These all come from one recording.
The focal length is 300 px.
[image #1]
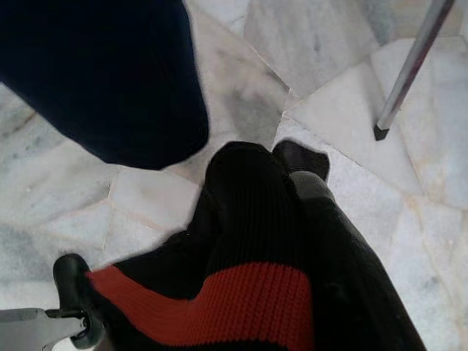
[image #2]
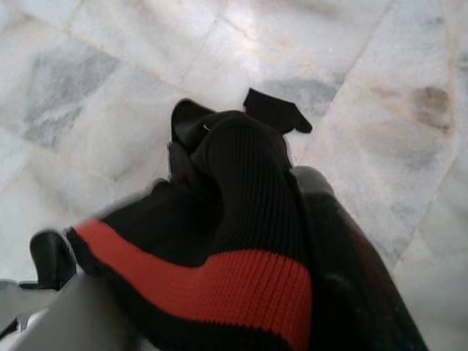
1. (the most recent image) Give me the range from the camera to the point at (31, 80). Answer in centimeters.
From the look of it, the point at (31, 80) is 62.7 centimeters from the camera.
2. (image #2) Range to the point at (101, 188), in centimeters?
The point at (101, 188) appears at a camera distance of 63.1 centimeters.
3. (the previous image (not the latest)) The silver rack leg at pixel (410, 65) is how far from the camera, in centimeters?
The z-distance from the camera to the silver rack leg at pixel (410, 65) is 52.0 centimeters.
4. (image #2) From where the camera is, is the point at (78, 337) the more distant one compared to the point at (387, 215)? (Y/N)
N
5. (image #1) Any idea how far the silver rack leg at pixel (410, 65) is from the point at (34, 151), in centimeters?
The 3D distance between the silver rack leg at pixel (410, 65) and the point at (34, 151) comes to 75.9 centimeters.
